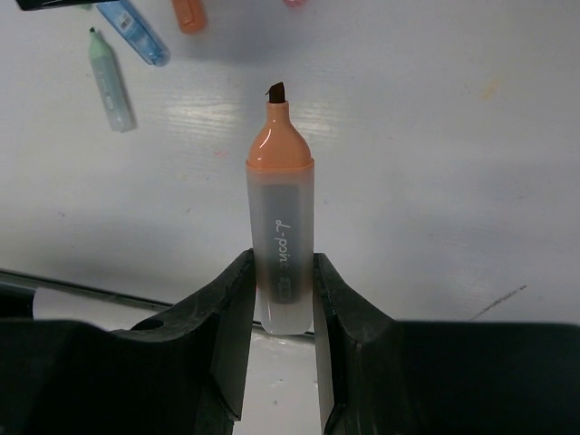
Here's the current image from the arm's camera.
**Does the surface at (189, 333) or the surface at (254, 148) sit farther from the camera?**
the surface at (254, 148)

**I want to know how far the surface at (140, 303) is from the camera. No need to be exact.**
0.41 m

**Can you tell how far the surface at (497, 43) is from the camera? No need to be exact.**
0.29 m

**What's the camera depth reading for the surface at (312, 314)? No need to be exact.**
0.15 m

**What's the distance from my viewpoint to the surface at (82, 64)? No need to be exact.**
0.37 m

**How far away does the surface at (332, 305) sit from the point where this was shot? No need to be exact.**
0.09 m

